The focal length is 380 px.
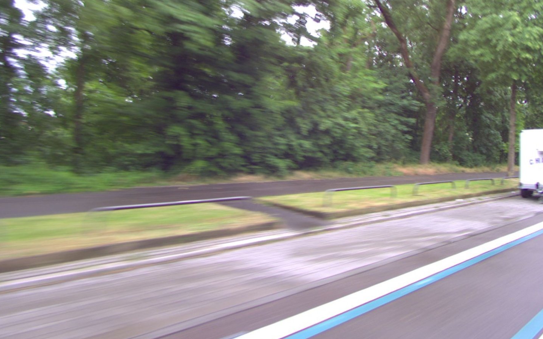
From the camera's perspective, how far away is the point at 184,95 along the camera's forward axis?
11502 millimetres

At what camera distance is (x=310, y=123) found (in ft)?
53.8

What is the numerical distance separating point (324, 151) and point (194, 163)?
7415 mm

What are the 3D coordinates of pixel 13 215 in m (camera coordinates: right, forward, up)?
(-4.88, 7.11, -0.83)

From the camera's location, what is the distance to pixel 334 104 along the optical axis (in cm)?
1757

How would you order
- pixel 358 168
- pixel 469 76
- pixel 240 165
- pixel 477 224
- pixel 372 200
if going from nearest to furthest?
pixel 477 224 → pixel 372 200 → pixel 240 165 → pixel 358 168 → pixel 469 76

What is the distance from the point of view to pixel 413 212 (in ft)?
32.5

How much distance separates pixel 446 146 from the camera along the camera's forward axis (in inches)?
1095

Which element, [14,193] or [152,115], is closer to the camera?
[14,193]

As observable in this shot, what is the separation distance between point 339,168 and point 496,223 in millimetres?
9719

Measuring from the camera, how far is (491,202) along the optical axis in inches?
500

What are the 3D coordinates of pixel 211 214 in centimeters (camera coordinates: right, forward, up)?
(-117, 735, -83)

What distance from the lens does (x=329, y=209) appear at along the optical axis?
865 centimetres

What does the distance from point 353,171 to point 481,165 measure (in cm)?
1659

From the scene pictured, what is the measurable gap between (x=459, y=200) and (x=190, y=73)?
403 inches

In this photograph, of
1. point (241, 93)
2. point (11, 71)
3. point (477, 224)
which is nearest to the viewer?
point (477, 224)

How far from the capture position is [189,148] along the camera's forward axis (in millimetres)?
13244

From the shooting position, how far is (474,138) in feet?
90.5

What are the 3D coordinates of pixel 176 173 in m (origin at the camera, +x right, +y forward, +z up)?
(-3.22, 12.66, -0.14)

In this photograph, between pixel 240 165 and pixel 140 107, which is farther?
pixel 240 165

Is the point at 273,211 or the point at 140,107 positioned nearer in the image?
the point at 273,211

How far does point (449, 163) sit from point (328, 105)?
45.4 ft

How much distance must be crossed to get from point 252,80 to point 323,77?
642cm
